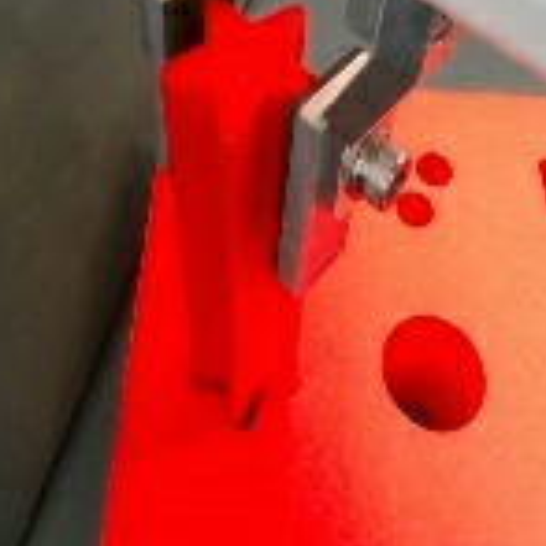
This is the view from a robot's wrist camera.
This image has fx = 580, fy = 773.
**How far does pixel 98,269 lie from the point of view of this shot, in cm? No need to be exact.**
26 centimeters

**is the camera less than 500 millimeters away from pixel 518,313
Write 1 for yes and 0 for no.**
1

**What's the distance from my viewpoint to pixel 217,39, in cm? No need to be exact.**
13 centimeters

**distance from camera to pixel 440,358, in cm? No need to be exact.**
23 centimeters

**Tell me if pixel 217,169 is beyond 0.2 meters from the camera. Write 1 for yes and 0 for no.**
0

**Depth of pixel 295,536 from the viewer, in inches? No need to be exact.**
7 inches

